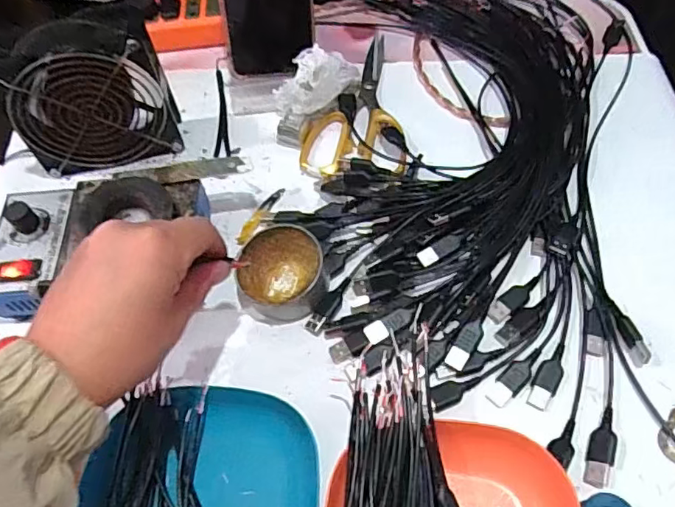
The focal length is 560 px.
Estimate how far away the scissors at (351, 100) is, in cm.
50.8
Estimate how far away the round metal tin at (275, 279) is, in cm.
40.9
